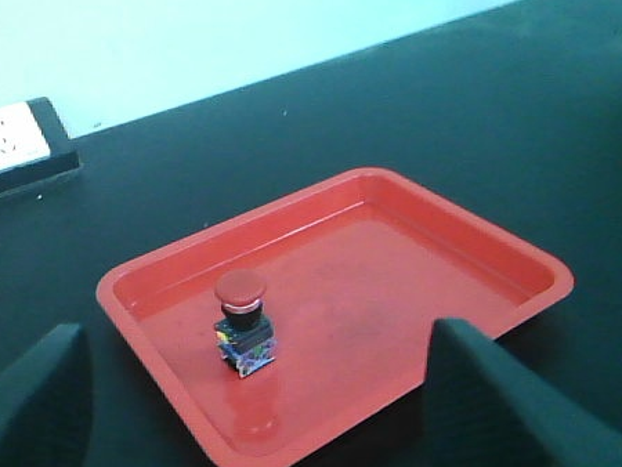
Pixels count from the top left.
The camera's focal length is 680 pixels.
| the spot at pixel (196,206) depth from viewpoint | 0.740 metres. |
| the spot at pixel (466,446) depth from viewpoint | 0.105 metres. |
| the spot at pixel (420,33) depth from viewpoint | 1.174 metres. |
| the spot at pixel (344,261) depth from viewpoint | 0.640 metres. |
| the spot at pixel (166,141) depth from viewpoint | 0.880 metres. |
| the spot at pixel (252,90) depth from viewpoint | 1.003 metres. |
